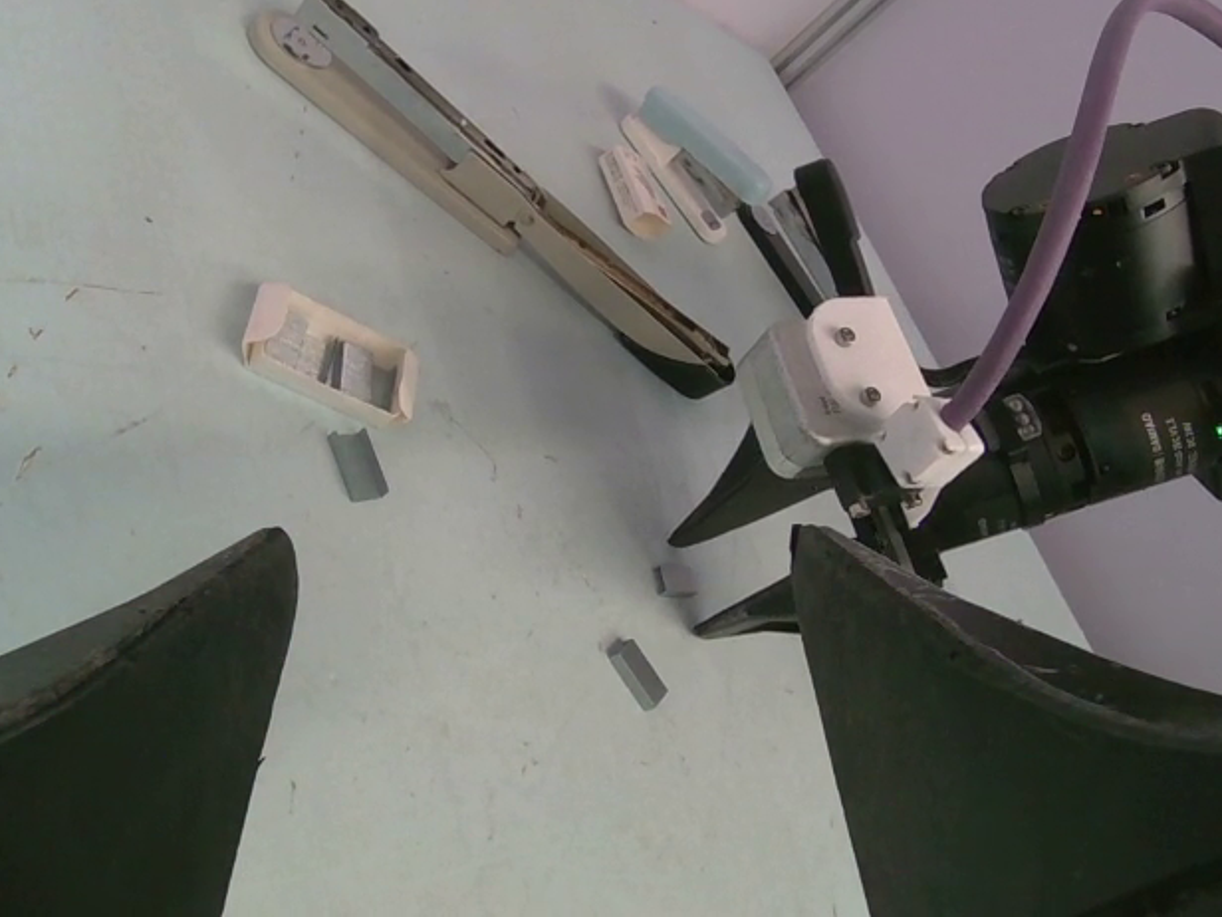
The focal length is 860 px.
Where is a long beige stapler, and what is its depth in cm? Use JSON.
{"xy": [322, 48], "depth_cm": 37.6}
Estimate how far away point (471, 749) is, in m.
0.28
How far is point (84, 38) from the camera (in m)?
0.31
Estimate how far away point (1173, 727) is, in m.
0.06
